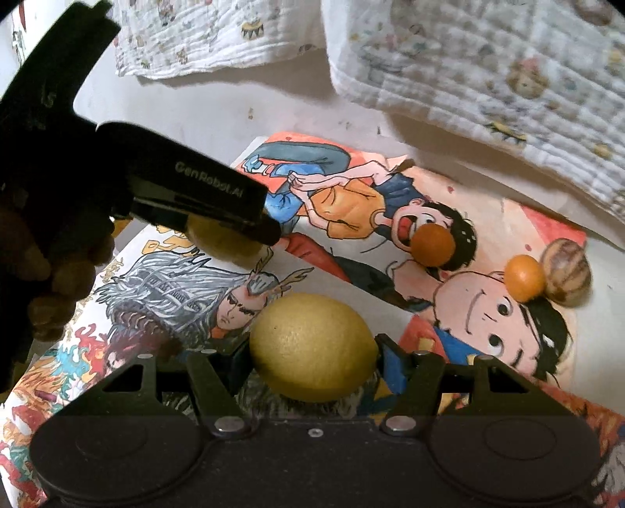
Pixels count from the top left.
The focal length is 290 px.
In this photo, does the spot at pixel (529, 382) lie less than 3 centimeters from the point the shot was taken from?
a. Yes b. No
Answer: b.
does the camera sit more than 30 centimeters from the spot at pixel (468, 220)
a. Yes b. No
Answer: b.
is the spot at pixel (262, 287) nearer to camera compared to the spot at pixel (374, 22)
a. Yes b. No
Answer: b.
